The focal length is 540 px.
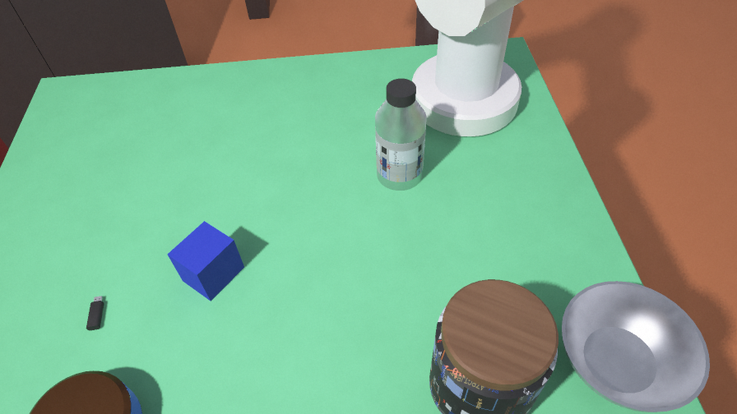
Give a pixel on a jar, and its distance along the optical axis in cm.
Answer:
(492,350), 37.7 cm

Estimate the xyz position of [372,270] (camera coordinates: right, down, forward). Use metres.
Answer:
(0.004, 0.065, 0.554)

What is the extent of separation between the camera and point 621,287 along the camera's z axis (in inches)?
19.30

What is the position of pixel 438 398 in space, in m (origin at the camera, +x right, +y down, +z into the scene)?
(0.057, 0.159, 0.445)

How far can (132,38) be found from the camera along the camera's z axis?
1740 mm

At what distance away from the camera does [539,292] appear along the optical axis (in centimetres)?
53.2

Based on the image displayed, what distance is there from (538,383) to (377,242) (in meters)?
0.241

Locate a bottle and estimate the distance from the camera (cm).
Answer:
(400,137), 55.5 cm

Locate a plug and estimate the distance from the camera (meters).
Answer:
[95,314], 0.524 meters

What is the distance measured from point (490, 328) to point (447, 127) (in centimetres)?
33.3

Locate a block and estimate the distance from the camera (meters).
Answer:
(206,260), 0.509 meters

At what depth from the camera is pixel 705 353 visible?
17.52 inches

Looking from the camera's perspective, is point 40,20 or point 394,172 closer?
point 394,172

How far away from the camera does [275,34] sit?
222.2cm

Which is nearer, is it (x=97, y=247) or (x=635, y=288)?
(x=635, y=288)

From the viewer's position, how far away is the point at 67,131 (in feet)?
2.309

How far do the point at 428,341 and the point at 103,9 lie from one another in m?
1.587

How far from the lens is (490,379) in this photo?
36.4 centimetres

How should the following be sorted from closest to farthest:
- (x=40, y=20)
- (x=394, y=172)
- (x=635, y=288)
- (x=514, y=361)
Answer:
(x=514, y=361) → (x=635, y=288) → (x=394, y=172) → (x=40, y=20)

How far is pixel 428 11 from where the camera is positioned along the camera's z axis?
586 millimetres

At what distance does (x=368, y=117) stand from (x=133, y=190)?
30.1cm
